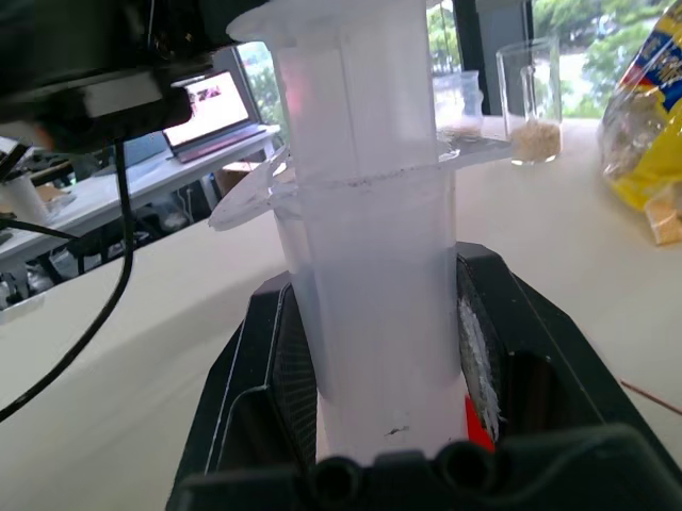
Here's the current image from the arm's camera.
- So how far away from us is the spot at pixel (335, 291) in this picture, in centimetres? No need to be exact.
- Somewhere near 8 cm.
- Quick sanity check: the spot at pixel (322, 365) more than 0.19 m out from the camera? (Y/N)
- N
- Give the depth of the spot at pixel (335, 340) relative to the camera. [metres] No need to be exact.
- It's 0.08 m away.
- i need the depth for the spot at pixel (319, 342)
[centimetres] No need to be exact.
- Around 8 cm.
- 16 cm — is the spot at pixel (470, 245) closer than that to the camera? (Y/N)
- Y
